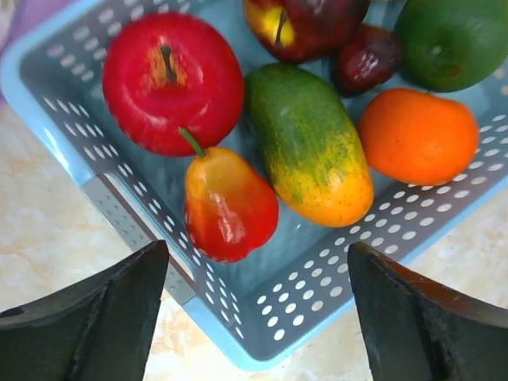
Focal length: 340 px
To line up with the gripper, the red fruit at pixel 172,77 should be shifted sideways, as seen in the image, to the right.
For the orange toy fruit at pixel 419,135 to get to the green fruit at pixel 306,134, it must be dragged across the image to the left.
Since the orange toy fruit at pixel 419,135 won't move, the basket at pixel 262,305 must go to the right in the image to meet it.
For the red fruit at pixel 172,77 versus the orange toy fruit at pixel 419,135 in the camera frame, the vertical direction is up.
